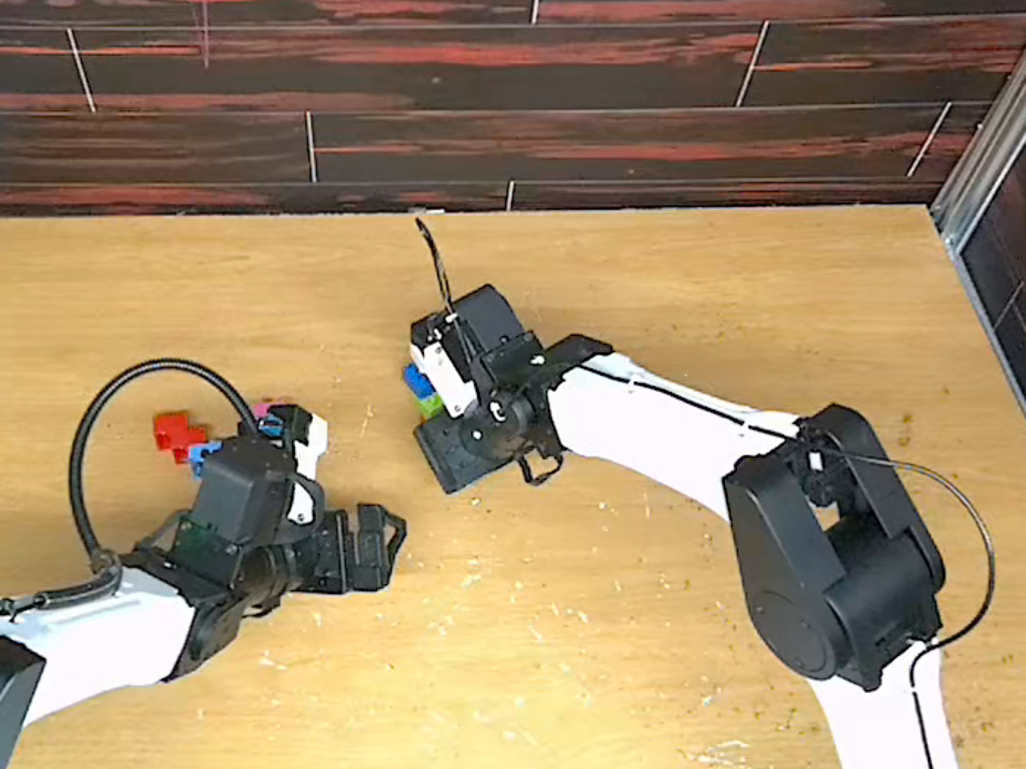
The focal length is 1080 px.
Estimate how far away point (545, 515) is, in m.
0.997
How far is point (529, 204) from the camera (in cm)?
121.7
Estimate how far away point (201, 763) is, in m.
0.862
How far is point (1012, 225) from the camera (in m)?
1.157
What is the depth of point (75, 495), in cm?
79.7
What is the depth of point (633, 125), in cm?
114.6
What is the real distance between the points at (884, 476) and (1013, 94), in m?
0.693
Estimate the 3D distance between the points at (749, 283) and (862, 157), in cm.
18.8
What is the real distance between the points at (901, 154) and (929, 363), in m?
0.241
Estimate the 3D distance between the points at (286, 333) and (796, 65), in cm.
59.0
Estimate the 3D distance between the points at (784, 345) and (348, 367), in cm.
45.5
